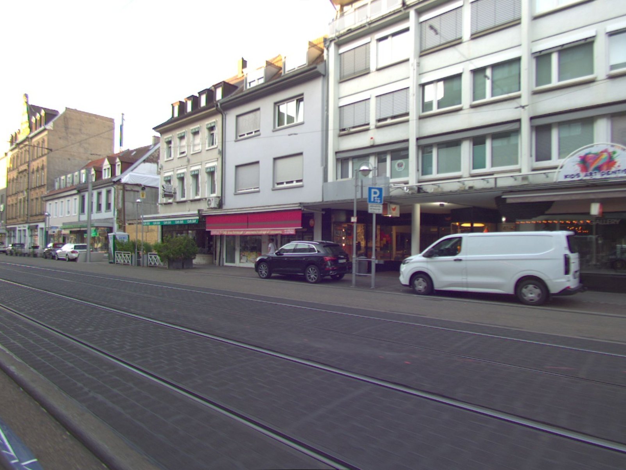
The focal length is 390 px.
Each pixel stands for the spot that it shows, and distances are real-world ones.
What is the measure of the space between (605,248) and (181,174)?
2599cm

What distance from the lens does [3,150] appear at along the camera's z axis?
71.2m

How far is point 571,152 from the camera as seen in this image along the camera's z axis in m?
13.9

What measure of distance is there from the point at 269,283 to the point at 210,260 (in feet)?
43.5

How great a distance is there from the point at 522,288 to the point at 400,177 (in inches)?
341

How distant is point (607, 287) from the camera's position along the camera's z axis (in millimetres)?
12684

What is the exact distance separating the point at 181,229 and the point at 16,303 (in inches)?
818

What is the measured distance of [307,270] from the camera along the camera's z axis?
1564 centimetres

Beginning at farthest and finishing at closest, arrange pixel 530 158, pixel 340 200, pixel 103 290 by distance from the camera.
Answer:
pixel 340 200 > pixel 530 158 > pixel 103 290

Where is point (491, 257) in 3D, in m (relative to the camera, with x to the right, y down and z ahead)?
(5.02, 0.62, 11.07)

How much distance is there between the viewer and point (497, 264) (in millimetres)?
10948

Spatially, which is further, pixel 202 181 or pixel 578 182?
pixel 202 181

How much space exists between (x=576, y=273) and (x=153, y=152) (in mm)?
39158

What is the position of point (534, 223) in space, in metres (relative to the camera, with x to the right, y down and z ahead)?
(8.09, -0.41, 14.41)

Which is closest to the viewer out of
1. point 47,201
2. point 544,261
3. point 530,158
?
point 544,261

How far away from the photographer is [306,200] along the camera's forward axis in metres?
21.2

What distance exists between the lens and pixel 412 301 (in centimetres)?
1099

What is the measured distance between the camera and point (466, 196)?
14.8 metres

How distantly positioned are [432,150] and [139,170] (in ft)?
102

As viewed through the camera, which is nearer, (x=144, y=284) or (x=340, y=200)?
(x=144, y=284)

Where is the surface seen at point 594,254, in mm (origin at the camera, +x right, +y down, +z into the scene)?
(9715, 664, 13645)

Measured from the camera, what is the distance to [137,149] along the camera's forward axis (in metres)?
45.5

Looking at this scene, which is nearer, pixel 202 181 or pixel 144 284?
pixel 144 284
